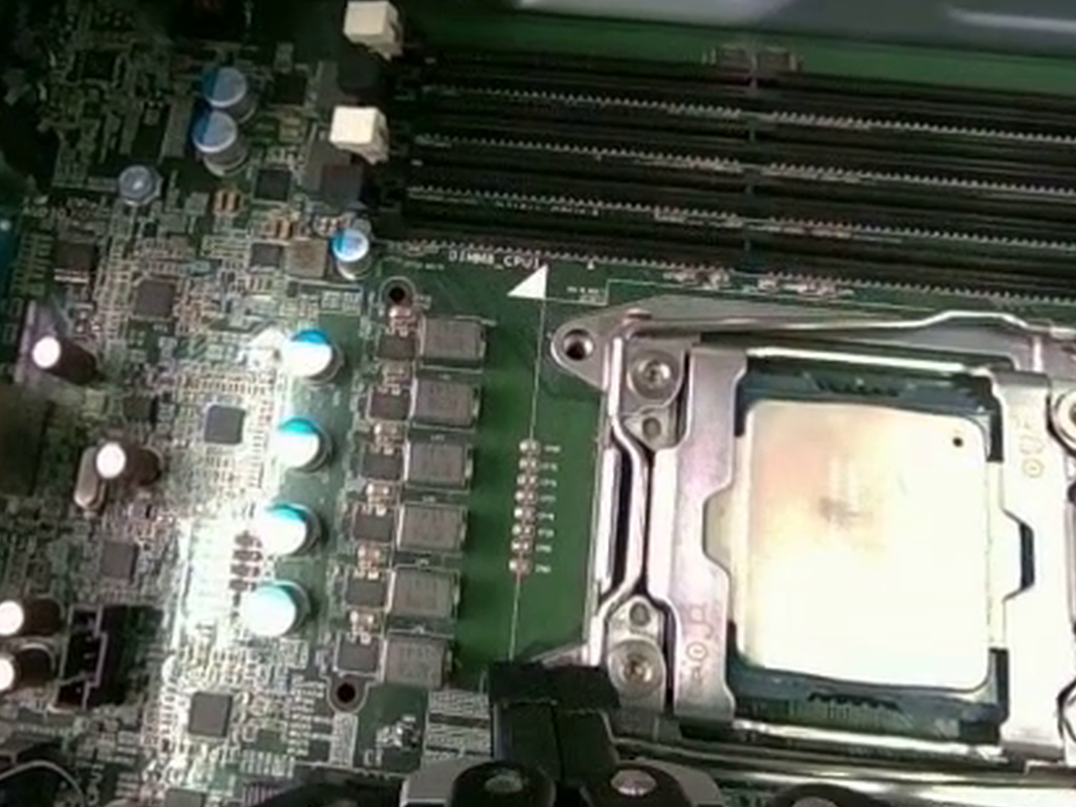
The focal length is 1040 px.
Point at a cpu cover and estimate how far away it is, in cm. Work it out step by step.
Location: (662, 507)
Edges: (863, 748), (885, 317)
Size in the image = √((885 − 863)² + (748 − 317)²) = 432 px
True size ≈ 6.8 cm
Distance from the camera = focal length × true size / size in the image = 1040 × 6.8 / 432 = 16.4 cm
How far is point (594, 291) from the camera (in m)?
0.181
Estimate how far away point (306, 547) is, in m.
0.168
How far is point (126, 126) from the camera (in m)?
0.193
